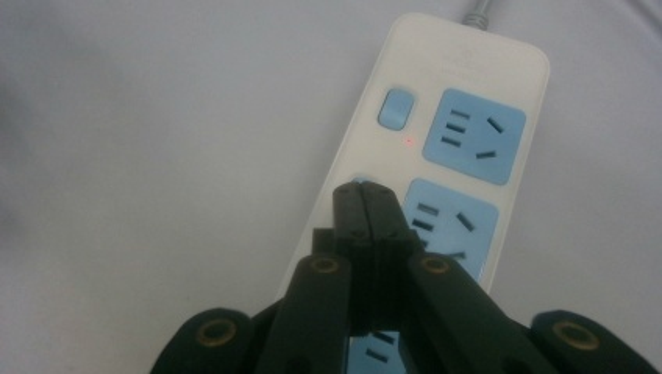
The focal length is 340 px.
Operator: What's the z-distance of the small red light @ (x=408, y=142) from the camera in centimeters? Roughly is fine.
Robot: 14 cm
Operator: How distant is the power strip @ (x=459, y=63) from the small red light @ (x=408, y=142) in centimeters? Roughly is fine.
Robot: 4 cm
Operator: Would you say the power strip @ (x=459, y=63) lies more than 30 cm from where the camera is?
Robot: nope
